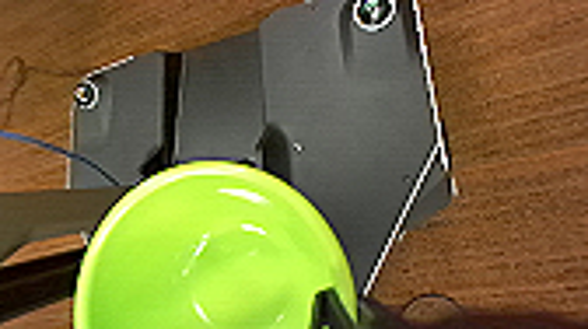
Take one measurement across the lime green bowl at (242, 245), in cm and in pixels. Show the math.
Actual span ≈ 11.6 cm
Edge pixels: (89, 245), (341, 245)
Span in the image = 341 − 89 = 252 px
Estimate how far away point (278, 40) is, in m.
0.48
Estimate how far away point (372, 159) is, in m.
0.41
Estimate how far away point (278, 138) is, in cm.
45.5
